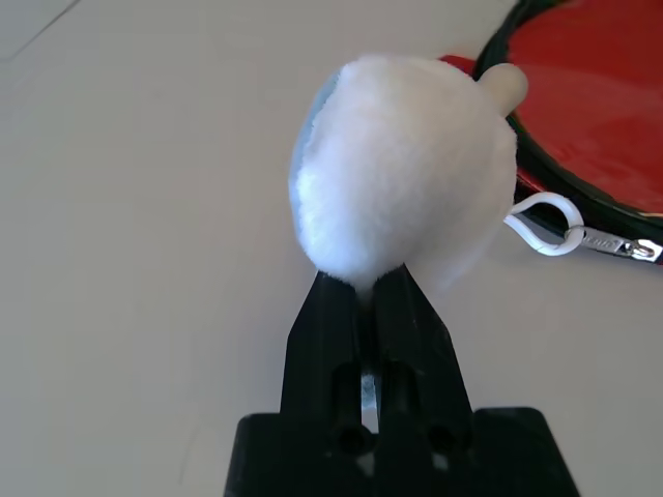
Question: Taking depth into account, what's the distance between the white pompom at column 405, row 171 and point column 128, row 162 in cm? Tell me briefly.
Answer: I get 22.2 centimeters.

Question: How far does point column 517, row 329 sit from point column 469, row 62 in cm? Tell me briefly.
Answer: Roughly 15.8 centimeters in a straight line.

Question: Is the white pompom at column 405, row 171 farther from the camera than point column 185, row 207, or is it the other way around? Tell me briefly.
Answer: Probably point column 185, row 207.

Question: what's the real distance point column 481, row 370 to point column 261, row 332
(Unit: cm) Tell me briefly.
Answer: They're about 10.3 centimeters apart.

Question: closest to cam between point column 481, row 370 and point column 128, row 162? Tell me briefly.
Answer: Point column 481, row 370 is nearer.

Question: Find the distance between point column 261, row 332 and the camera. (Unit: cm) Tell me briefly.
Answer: Looks like 20.2 centimeters.

